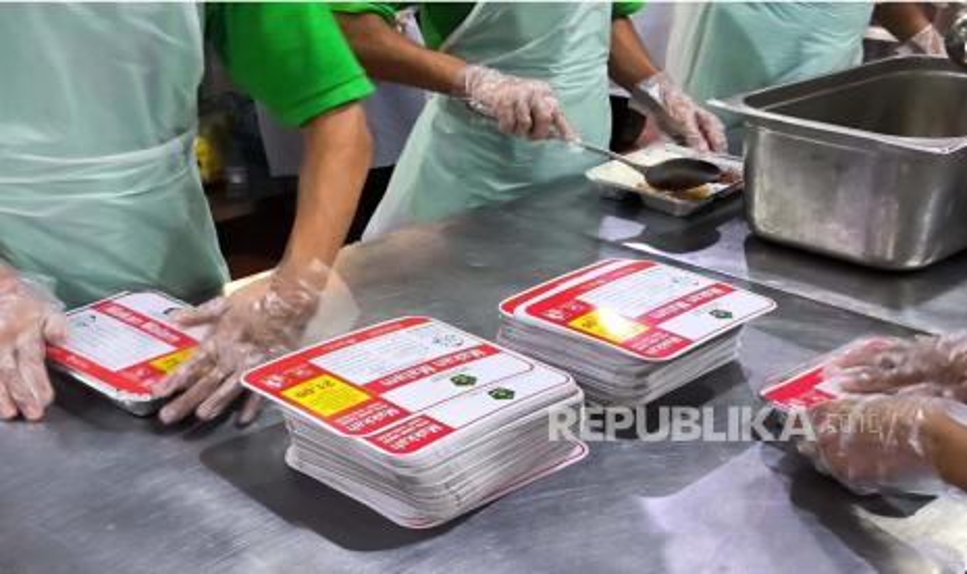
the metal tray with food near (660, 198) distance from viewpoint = 1.7 metres
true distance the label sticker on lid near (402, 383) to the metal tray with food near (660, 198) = 0.6 metres
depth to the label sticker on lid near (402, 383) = 1.2 metres
